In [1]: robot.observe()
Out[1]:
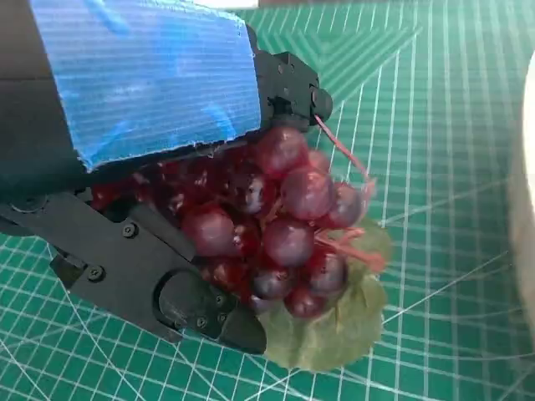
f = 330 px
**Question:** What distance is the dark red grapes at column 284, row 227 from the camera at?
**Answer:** 0.106 metres

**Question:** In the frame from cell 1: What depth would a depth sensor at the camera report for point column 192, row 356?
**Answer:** 0.134 metres

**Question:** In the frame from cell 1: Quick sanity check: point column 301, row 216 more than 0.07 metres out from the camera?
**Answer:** yes

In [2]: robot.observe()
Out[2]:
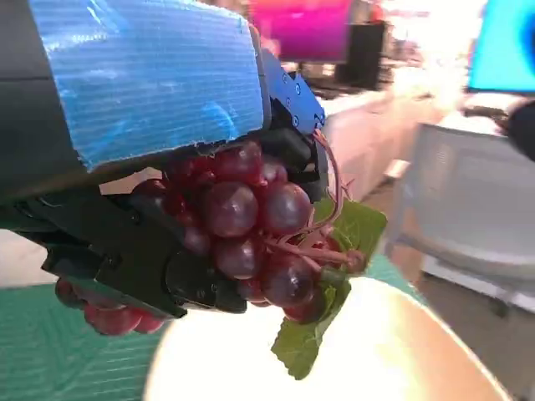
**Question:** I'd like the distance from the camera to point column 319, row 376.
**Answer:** 0.279 metres

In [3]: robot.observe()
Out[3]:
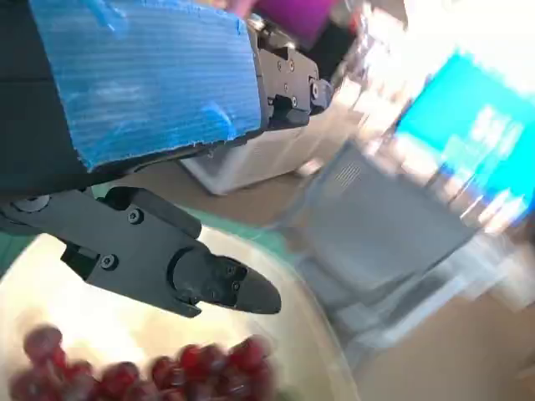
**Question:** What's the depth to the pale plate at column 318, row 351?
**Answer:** 0.285 metres

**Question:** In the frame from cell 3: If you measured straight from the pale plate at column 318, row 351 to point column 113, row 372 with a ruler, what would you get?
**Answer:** 0.173 metres

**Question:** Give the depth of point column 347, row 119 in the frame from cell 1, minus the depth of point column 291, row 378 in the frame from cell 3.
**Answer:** -0.086 metres

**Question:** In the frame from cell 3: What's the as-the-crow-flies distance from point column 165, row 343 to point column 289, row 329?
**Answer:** 0.111 metres

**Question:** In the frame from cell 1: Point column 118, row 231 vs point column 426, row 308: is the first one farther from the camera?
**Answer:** no

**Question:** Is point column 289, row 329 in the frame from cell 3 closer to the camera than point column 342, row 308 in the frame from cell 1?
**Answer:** no

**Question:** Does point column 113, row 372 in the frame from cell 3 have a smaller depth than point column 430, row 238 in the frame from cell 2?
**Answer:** yes

